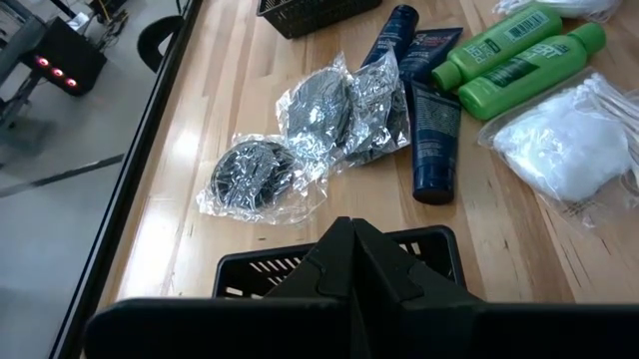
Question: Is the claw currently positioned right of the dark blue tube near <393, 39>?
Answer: No.

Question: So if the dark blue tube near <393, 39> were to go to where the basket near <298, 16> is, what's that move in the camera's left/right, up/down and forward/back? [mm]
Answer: 97 mm left; 63 mm up; 79 mm forward.

